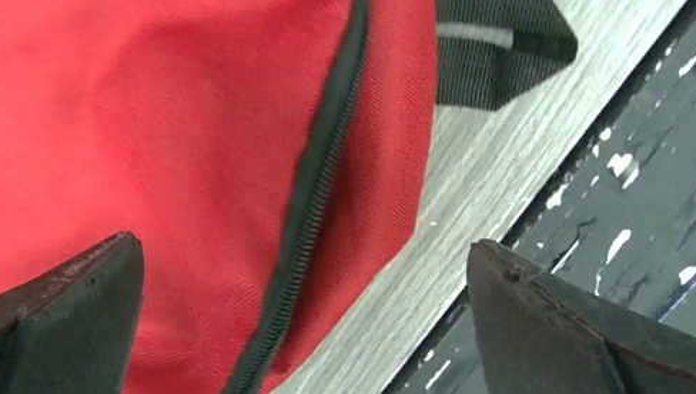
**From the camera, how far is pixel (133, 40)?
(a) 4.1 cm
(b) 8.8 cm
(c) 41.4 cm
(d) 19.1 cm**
d

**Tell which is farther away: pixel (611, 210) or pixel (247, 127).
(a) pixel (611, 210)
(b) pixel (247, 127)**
a

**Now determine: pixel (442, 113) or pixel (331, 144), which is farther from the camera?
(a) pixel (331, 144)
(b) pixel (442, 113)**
b

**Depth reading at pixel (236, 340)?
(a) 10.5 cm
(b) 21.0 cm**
b

